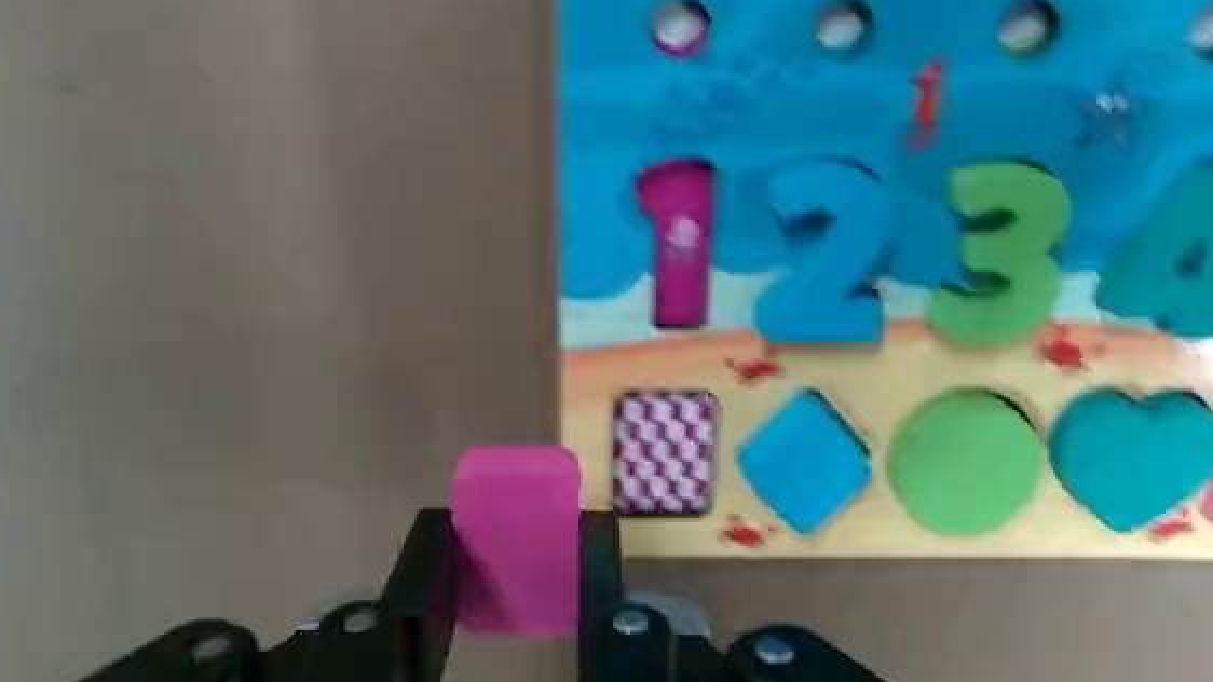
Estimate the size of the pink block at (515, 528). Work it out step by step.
Actual size ≈ 3.2 cm
Endpoints: (515, 447), (515, 633)
Size in pixels = 633 − 447 = 186 px
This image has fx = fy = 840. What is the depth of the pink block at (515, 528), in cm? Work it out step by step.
Distance from the camera = focal length × actual size ÷ size in pixels = 840 × 3.2 ÷ 186 = 14.5 cm
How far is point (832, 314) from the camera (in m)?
0.193
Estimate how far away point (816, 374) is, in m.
0.201
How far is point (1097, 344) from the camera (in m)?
0.198
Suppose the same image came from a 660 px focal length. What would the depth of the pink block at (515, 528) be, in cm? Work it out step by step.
Distance from the camera = focal length × actual size ÷ size in pixels = 660 × 3.2 ÷ 186 = 11.4 cm
